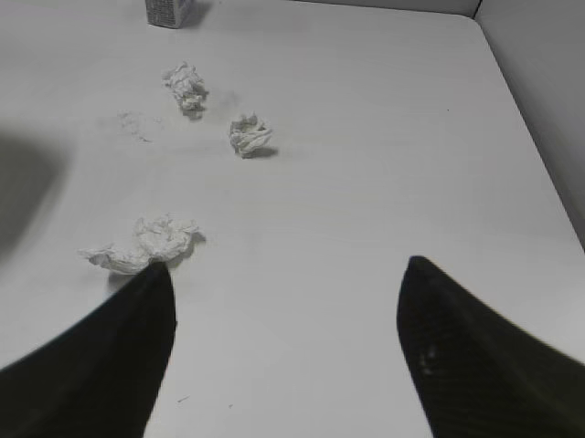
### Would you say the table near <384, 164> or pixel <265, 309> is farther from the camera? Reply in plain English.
The table near <384, 164>, I'd say.

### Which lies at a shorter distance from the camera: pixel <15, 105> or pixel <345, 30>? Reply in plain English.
Should be pixel <15, 105>.

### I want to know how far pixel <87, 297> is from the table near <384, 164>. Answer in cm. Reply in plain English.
My estimate is 28.5 centimeters.

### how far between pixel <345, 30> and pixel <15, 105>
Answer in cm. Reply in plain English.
roughly 39.4 centimeters

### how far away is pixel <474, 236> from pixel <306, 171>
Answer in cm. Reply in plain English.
Approximately 16.1 centimeters.

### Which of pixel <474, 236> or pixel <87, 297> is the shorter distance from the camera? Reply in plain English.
The closer one is pixel <87, 297>.

